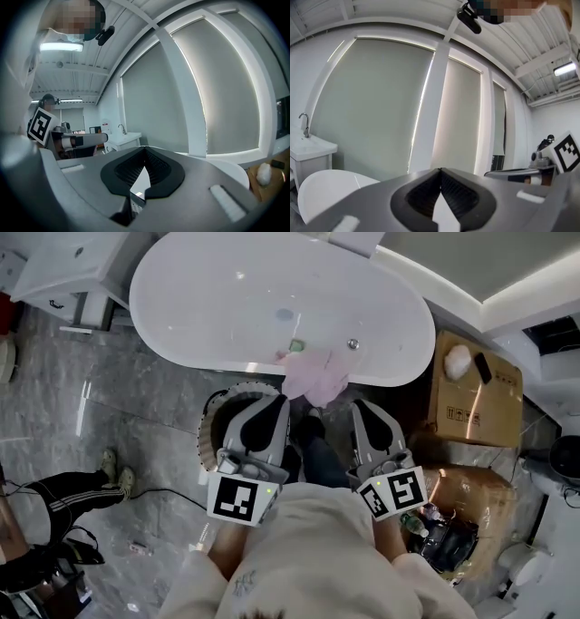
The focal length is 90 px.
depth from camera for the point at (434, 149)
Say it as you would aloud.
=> One hundred one centimetres
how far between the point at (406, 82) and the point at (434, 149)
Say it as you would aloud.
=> Ninety-one centimetres
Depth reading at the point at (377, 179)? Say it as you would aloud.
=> Seventy-two centimetres
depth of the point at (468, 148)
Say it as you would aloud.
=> One hundred fifteen centimetres
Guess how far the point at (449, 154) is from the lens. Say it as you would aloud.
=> One hundred five centimetres
